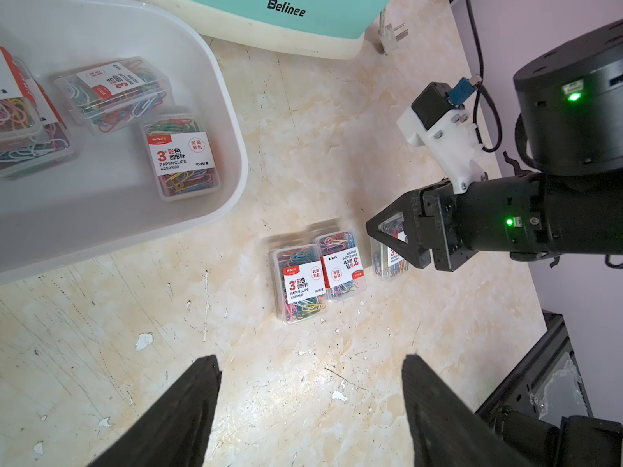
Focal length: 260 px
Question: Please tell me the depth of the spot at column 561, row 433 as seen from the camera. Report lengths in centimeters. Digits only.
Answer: 34.0

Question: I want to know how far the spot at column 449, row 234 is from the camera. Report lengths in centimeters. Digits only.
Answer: 22.2

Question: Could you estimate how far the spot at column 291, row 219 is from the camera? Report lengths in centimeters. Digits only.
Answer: 29.6

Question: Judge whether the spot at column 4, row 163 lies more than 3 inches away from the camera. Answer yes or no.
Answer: Yes.

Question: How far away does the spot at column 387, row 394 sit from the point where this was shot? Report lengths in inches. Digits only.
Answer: 13.0

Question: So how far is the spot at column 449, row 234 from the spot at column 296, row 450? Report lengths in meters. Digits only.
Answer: 0.242

